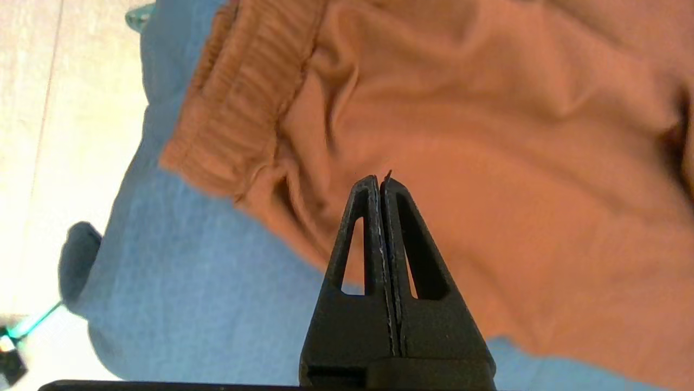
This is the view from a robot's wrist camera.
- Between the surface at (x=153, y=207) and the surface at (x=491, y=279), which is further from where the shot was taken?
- The surface at (x=491, y=279).
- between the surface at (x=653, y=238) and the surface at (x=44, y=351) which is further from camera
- The surface at (x=44, y=351).
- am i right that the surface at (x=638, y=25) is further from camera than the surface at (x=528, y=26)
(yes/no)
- Yes.
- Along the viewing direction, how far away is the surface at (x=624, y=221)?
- Approx. 27.7 centimeters.
